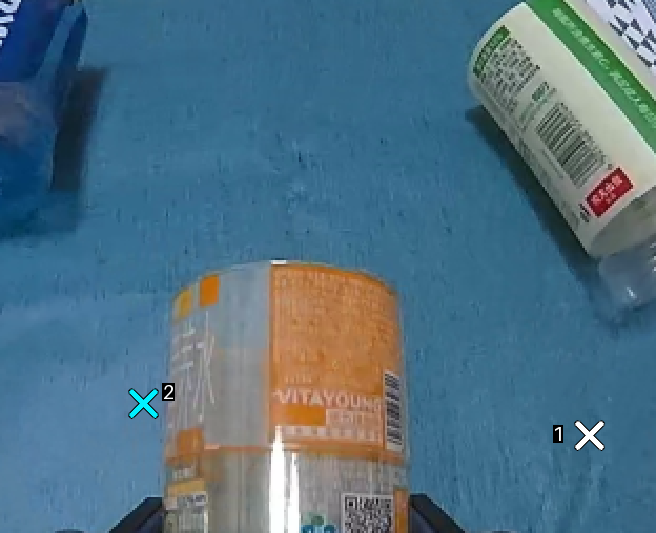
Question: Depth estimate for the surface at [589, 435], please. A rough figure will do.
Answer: Approximately 19 cm.

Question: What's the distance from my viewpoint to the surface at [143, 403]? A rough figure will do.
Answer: Depth: 18 cm.

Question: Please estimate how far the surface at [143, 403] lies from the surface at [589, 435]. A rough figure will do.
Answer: My estimate is 14 cm.

